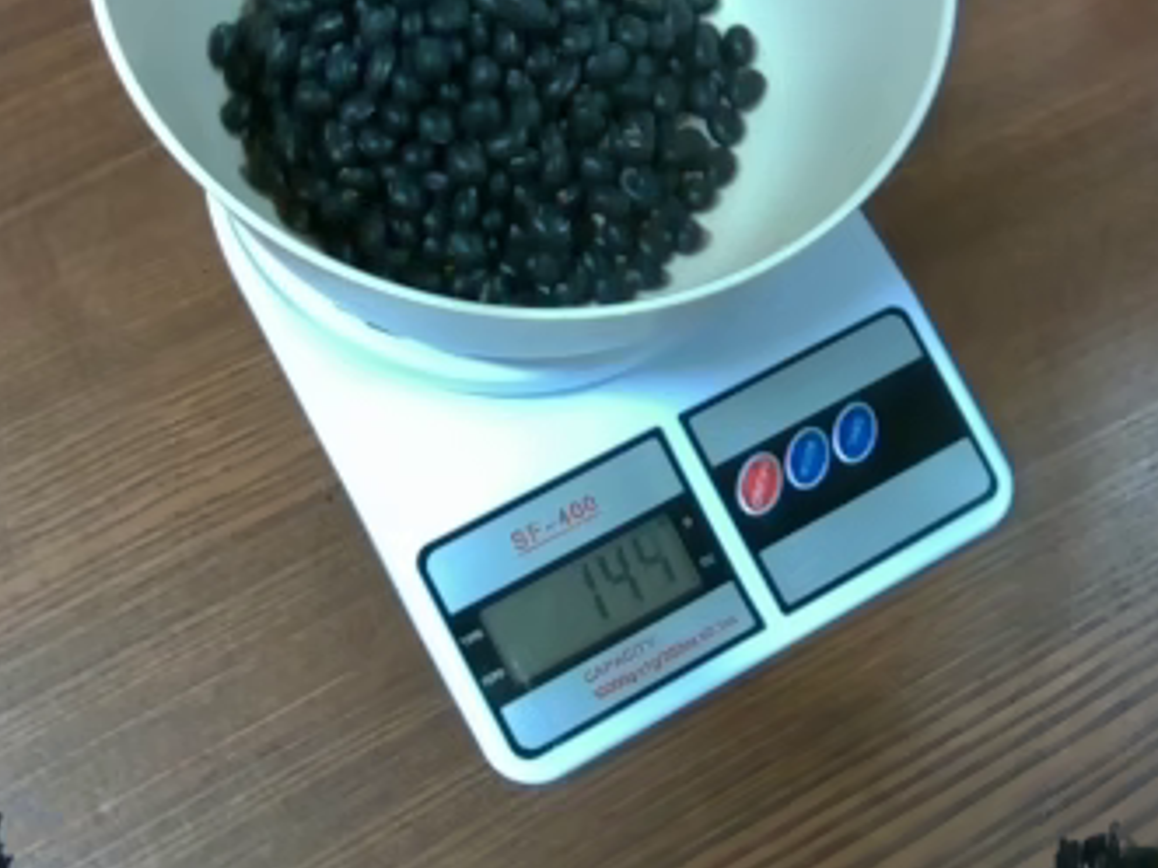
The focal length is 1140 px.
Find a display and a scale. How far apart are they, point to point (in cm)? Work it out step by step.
Display: pixel (631, 575), depth: about 27.3 cm
Scale: pixel (641, 509), depth: about 27.6 cm
Offset in the image plane: about 1.6 cm
Depth offset = 27.6 - 27.3 = 0.3 cm
Straight-line distance = sqrt(offset in the image plane^2 + depth offset^2) = sqrt(1.6^2 + 0.3^2) = 1.6 cm
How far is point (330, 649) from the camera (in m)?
0.28
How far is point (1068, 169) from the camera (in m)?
0.34
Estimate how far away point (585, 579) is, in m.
0.27
